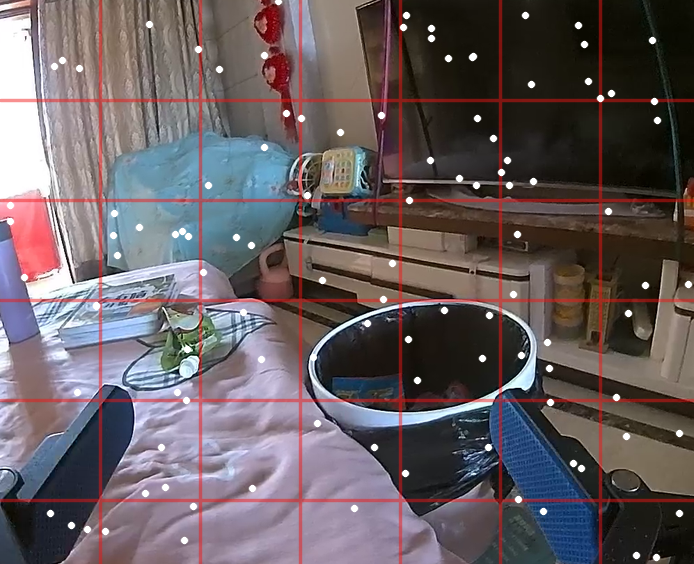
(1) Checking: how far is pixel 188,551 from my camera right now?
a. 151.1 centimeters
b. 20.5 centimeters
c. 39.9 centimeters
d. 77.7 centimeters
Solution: b
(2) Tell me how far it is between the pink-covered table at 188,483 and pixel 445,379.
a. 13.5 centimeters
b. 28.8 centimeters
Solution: b
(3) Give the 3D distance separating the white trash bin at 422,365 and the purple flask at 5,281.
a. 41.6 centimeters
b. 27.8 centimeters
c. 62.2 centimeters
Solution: c
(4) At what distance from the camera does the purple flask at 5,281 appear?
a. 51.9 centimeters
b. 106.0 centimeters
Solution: a
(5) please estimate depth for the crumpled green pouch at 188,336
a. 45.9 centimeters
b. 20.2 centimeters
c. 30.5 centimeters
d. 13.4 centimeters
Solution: a
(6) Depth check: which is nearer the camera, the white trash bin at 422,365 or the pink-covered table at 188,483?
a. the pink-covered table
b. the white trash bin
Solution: a
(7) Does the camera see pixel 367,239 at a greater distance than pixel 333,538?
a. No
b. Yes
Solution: b
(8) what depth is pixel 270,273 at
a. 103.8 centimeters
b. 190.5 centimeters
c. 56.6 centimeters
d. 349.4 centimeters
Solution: b
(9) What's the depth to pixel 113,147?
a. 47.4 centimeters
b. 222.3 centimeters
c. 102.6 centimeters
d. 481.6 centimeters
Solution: b
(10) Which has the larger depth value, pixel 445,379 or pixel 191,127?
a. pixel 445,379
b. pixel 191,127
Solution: b
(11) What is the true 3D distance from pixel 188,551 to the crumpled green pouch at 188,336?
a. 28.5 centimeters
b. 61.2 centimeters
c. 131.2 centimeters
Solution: a
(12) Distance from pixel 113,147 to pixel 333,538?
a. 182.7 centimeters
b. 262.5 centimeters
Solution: b
